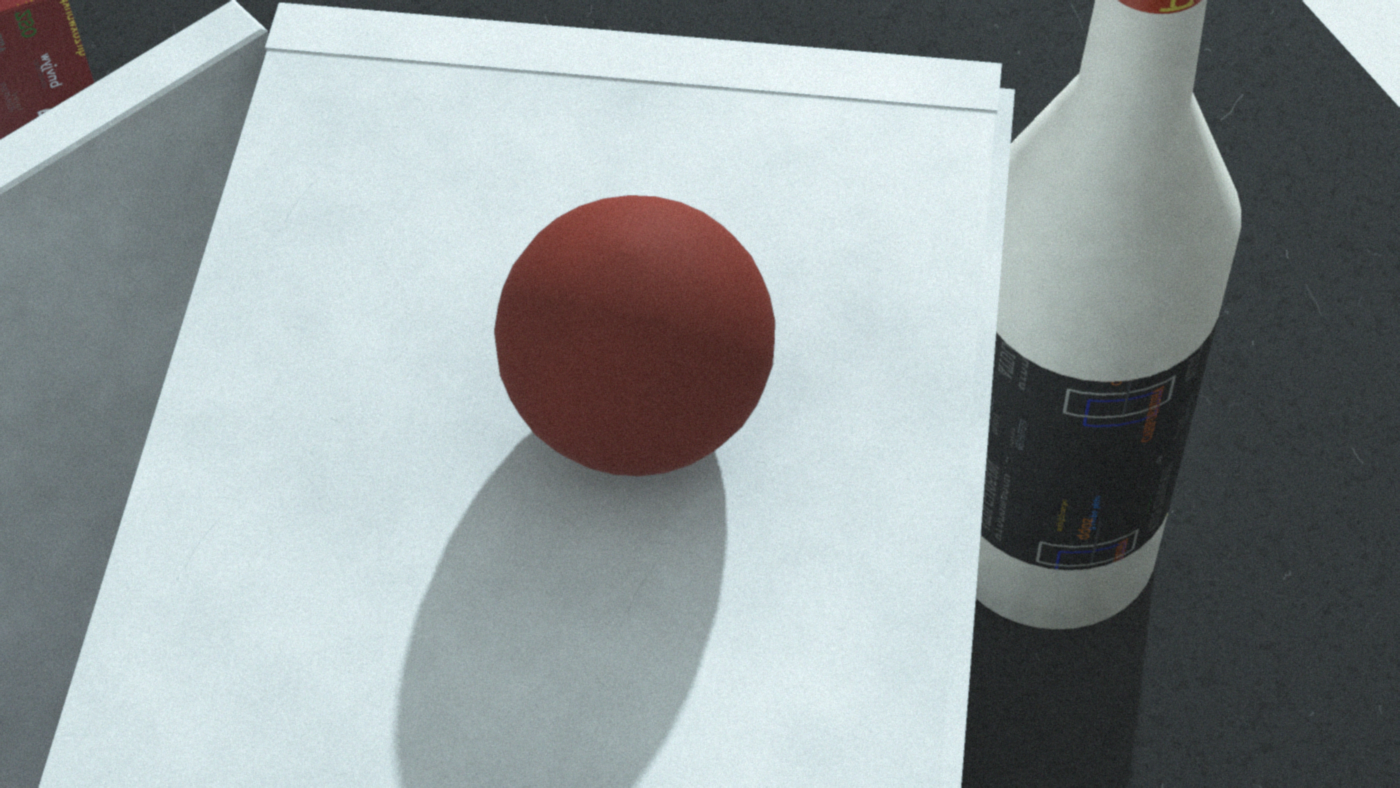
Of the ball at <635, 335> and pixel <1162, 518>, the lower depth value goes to the ball at <635, 335>.
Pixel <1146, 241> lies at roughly 70.6 cm from the camera.
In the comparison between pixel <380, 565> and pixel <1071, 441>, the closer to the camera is pixel <380, 565>.
